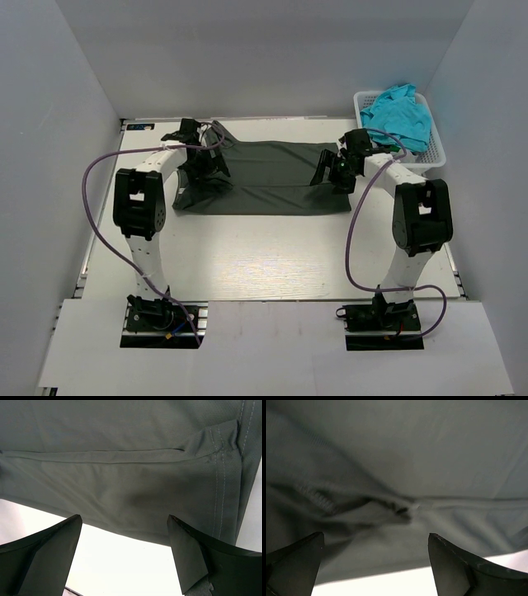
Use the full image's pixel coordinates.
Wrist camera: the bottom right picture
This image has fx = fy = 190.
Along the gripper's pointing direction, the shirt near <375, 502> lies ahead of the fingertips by 43 millimetres.
